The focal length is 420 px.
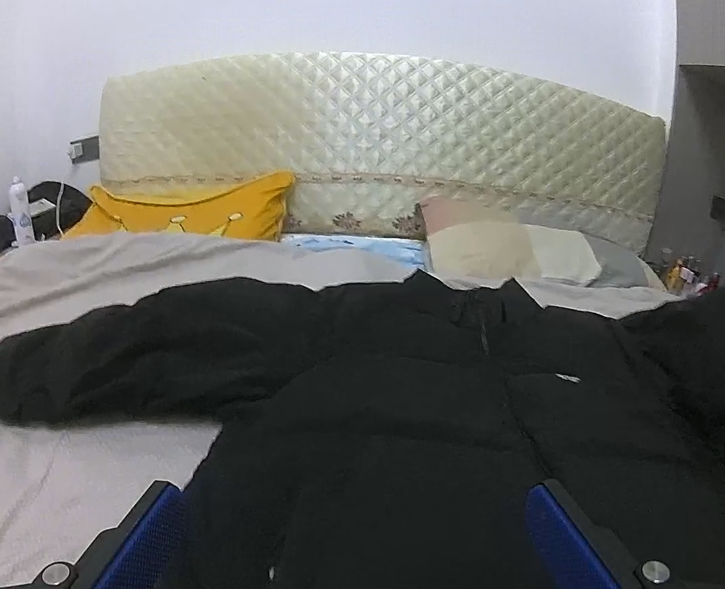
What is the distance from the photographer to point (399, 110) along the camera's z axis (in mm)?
1043

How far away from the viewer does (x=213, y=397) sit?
381 mm

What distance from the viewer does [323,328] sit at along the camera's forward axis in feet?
1.609

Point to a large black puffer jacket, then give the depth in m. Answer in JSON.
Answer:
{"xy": [429, 404], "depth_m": 0.380}

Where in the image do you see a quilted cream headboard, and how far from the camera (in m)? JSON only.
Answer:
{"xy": [376, 128], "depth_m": 1.062}

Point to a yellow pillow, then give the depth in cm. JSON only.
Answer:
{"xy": [187, 212], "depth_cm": 98.9}

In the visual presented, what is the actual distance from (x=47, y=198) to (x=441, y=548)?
5.139 feet

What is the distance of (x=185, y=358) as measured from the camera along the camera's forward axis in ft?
1.337

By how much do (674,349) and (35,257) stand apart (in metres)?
1.209

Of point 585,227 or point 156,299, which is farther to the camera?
point 585,227

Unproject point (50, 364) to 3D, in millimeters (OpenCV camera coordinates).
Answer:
(-372, 67, 386)

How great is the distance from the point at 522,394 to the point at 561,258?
0.564 m

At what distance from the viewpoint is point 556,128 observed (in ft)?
3.346

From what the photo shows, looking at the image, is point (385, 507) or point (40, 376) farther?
point (40, 376)

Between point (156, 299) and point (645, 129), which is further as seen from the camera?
point (645, 129)

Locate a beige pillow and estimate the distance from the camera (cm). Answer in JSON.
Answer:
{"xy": [504, 249], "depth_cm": 88.6}

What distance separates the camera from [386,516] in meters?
0.257

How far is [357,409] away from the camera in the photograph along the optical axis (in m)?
0.361

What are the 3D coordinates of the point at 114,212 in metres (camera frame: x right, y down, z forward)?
(-0.663, -0.248, 0.966)

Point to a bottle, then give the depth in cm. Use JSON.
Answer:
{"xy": [19, 212], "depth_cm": 84.6}

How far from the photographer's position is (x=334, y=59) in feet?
3.256

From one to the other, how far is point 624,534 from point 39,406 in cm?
59.5
